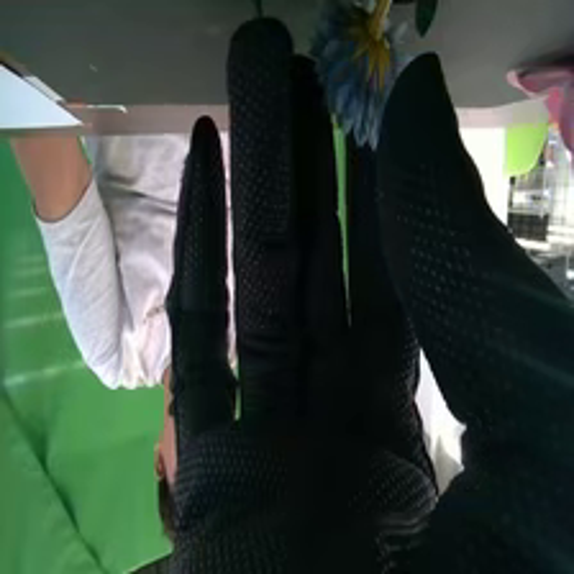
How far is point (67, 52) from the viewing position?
0.133 m

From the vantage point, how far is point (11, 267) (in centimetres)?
95.3

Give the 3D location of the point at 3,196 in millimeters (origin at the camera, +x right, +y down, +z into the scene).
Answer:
(-924, -162, 930)

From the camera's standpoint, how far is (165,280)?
24.57 inches

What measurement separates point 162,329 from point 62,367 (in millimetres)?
708

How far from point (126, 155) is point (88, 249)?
0.414ft

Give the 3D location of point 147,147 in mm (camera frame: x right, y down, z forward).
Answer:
(-286, -155, 578)

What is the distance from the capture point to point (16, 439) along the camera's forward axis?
1015mm

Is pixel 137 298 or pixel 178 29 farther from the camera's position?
pixel 137 298

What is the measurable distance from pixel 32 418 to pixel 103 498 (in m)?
0.308

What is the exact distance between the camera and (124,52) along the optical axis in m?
0.138

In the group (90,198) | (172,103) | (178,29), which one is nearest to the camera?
(178,29)

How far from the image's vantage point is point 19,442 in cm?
102.0

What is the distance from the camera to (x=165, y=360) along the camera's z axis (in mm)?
664

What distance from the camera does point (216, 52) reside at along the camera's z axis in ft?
0.479

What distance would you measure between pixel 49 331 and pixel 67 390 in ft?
0.474

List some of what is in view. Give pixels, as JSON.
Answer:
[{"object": "pink flower", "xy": [554, 88]}, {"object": "blue flower", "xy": [354, 67]}]

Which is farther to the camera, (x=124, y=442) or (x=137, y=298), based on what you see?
(x=124, y=442)
